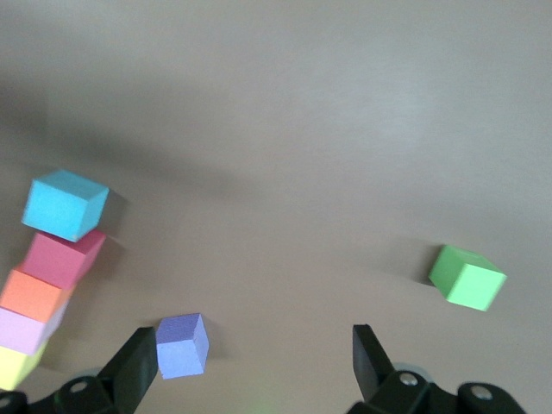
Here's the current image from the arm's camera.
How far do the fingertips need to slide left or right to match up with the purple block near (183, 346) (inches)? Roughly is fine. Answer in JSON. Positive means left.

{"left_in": 5}

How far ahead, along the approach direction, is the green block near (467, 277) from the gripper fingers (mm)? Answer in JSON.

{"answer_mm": 272}

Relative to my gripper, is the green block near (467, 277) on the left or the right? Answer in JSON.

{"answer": "right"}

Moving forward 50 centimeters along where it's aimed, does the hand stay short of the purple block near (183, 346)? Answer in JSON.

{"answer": false}

